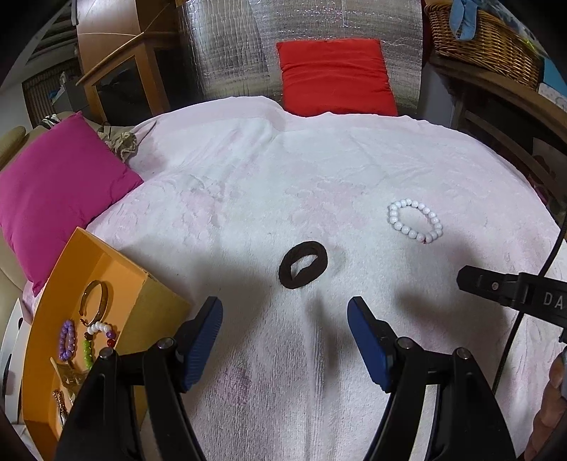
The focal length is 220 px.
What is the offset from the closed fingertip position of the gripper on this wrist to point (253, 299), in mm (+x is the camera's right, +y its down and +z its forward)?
(-25, 15, 56)

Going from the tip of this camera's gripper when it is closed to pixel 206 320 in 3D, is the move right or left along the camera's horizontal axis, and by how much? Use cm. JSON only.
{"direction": "left", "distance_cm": 3.5}

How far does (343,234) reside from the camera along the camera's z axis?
216mm

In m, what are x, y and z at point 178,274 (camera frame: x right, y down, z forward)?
(-0.113, 0.034, 0.214)

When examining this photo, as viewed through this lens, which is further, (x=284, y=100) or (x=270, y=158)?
(x=284, y=100)

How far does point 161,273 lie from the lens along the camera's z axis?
217 mm

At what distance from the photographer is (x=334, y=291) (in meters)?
0.180

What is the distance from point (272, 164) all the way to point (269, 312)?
0.246 meters

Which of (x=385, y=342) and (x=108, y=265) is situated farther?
(x=108, y=265)

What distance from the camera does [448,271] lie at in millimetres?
168

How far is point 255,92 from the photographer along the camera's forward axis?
78.2 centimetres

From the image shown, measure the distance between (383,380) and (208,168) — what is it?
0.398 meters

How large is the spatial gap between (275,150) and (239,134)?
0.389ft

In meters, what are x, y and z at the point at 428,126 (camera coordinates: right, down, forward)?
(0.413, -0.332, 0.449)

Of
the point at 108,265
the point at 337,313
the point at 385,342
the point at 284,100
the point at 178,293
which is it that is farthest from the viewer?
the point at 284,100

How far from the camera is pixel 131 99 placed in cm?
58.9

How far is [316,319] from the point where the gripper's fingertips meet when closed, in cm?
5.3

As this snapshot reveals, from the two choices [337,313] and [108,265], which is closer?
[337,313]

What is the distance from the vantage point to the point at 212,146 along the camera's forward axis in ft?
1.434

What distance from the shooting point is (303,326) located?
16.4cm

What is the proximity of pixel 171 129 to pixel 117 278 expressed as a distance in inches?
17.26

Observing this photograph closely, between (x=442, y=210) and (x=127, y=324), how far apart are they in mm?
339

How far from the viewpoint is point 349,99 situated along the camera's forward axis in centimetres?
57.2

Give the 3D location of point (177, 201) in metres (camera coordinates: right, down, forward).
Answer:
(-0.161, -0.063, 0.301)

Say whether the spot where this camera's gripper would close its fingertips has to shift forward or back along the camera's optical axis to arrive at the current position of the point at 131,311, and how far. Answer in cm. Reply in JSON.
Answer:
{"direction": "back", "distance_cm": 1.8}

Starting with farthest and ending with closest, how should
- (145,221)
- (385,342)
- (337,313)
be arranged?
1. (145,221)
2. (337,313)
3. (385,342)

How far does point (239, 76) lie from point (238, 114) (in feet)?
1.597
